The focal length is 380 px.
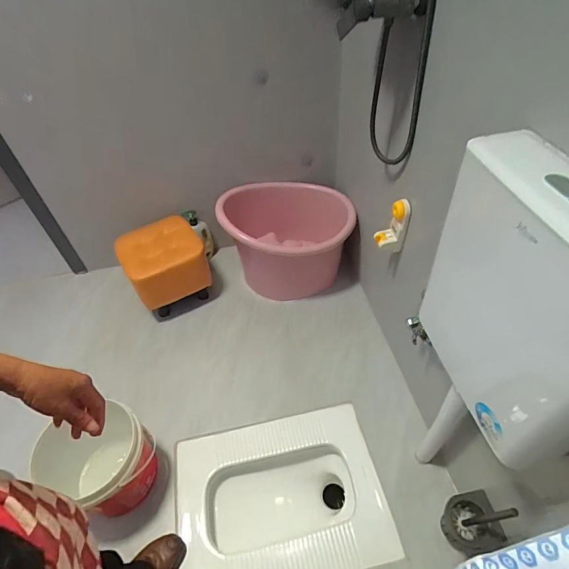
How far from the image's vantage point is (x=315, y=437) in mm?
1282

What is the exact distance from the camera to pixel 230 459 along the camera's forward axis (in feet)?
4.08

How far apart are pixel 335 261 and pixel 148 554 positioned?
1.16 meters

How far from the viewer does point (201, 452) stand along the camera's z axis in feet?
4.14

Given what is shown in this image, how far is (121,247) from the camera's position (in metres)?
1.58

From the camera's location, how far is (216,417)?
4.467ft

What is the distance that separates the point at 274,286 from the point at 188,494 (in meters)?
0.83

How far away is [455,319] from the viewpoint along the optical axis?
1.08 metres

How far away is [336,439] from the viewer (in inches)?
50.39

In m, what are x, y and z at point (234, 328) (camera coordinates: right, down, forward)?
(-0.214, 0.186, 1.612)

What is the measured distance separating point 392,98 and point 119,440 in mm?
1346

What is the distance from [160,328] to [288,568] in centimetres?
103.1

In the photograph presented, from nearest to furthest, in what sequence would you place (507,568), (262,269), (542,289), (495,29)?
(507,568), (495,29), (542,289), (262,269)

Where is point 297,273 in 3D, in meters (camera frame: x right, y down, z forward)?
(0.052, -0.044, 1.533)

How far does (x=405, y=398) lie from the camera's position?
1.31 m

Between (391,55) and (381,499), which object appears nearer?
(391,55)

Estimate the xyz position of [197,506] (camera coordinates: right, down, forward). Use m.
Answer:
(-0.267, 0.684, 1.169)

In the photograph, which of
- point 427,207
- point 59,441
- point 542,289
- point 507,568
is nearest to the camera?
point 507,568

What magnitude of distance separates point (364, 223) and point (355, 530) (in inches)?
40.22

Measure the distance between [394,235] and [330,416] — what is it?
2.169 feet

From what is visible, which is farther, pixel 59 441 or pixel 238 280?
pixel 238 280

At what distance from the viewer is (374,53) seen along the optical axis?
102.9 centimetres

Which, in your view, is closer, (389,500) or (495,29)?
(495,29)
